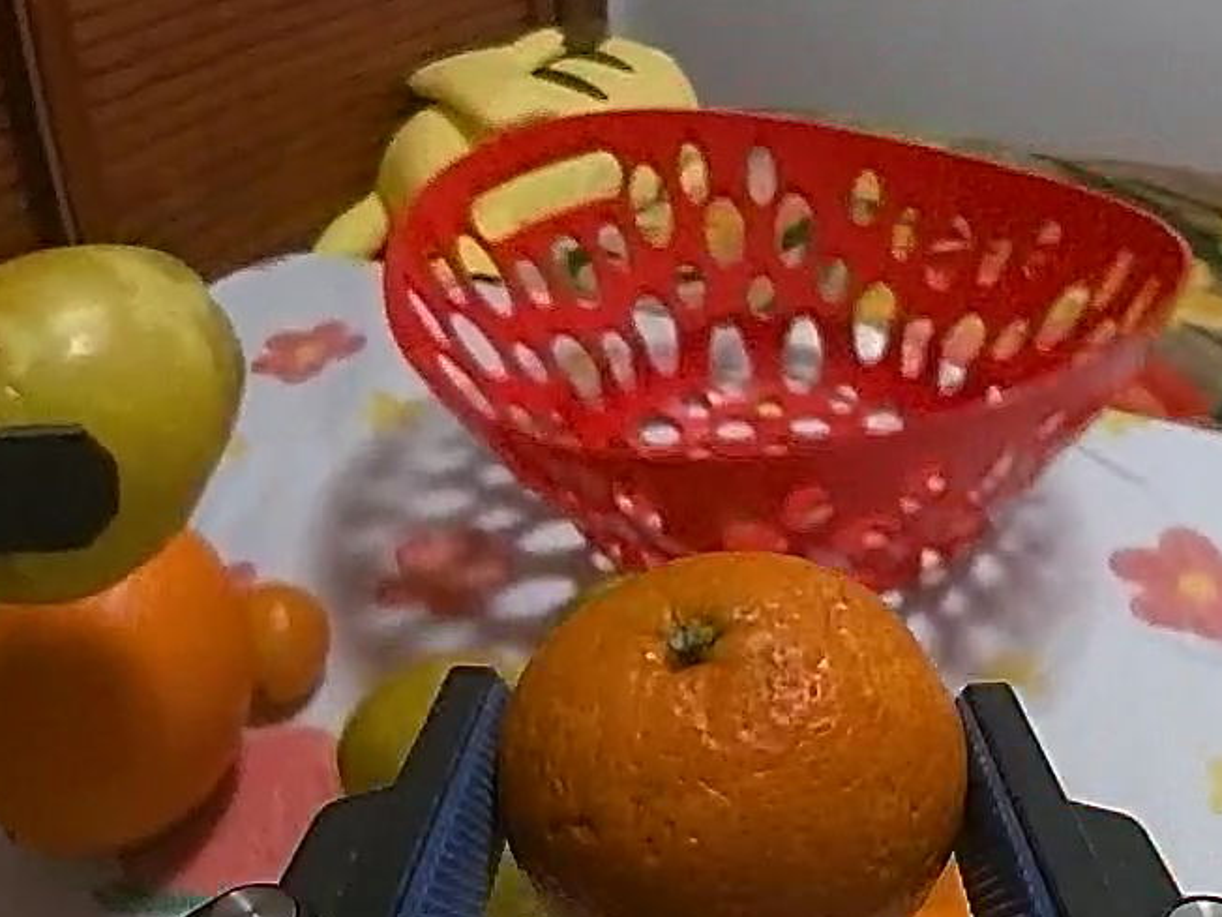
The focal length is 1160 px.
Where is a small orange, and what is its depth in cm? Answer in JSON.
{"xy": [731, 767], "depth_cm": 9.2}
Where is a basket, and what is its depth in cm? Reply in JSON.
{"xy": [553, 321], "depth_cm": 40.0}
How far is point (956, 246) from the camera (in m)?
0.424
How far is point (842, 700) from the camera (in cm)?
9.6
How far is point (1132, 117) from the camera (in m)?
2.066
